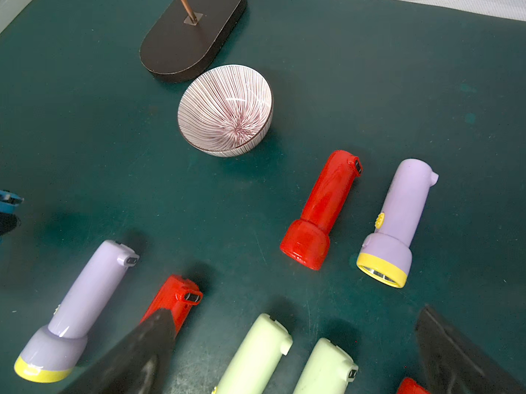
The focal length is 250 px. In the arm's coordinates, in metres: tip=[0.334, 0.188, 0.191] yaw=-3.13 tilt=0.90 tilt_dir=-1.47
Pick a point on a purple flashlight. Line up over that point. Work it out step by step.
Purple flashlight: pixel (396, 218)
Spot straight below the gripper: (311, 311)
Error right in the picture ~ 0.089 m
Error up in the picture ~ 0.080 m
Picture right, in the arm's axes = (cos(yaw), sin(yaw)) = (cos(-3.13), sin(-3.13)) = (-1.000, -0.012)
Picture up, in the arm's axes = (-sin(yaw), cos(yaw)) = (0.012, -1.000)
Move = error right * picture right + error up * picture up = 0.089 * (-1.000, -0.012) + 0.080 * (0.012, -1.000) = (-0.088, -0.081) m
Target = tip + move = (0.334, 0.188) + (-0.088, -0.081) = (0.246, 0.107) m
Length of the move = sqrt((-0.088)**2 + (-0.081)**2) = 0.120 m
Lined up already (within 0.02 m)? 0.120 >= 0.02, so no
